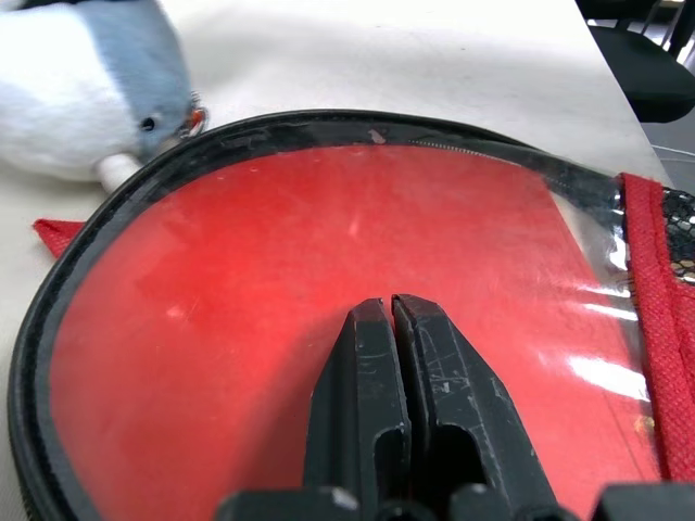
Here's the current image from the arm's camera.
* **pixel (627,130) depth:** 22.8cm.
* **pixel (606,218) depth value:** 14.1cm.
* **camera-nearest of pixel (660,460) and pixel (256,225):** Pixel (660,460).
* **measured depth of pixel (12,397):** 8.5cm.
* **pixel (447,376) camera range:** 6.7cm.
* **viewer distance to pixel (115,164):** 15.6cm.
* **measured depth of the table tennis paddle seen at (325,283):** 11.6cm.
